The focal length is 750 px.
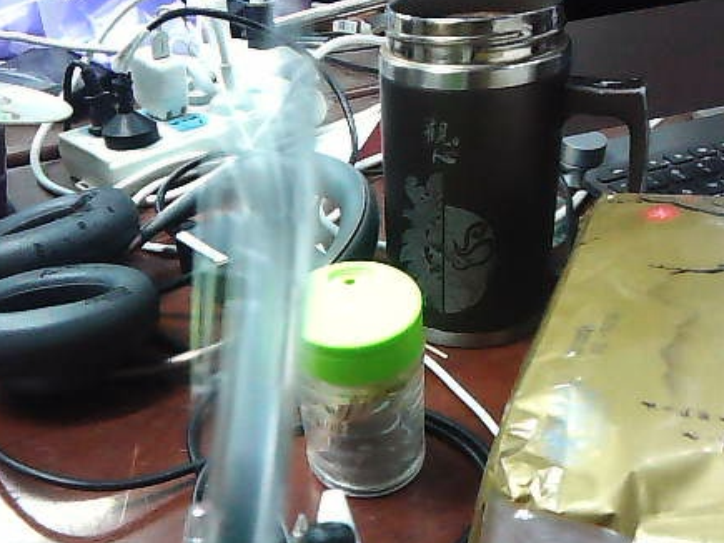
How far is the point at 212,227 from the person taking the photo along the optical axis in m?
0.439

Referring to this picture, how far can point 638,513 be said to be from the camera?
169mm

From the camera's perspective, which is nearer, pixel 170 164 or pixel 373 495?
pixel 373 495

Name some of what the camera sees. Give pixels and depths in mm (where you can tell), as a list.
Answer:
- green-lidded jar (365, 380): 254 mm
- white-and-silver pen (250, 313)
- steel-and-black travel mug (478, 162): 322 mm
- gold tissue box (651, 380): 199 mm

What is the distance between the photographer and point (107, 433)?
335 mm

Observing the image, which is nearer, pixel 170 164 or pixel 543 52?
pixel 543 52

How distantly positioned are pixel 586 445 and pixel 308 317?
109 millimetres

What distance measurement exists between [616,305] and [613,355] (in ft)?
0.084

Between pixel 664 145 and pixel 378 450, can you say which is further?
pixel 664 145

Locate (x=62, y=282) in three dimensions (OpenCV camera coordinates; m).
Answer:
(-0.145, 0.005, 0.357)

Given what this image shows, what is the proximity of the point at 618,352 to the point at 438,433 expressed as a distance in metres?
0.119

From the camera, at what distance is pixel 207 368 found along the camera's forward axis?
37.0cm

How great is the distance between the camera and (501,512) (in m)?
0.179

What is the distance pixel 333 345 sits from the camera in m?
0.249

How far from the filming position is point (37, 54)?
2.482 ft

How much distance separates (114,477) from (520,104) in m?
0.228

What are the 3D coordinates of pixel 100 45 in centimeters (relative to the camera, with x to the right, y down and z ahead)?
(-24.8, -21.4, 71.3)

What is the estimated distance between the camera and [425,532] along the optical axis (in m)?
0.280
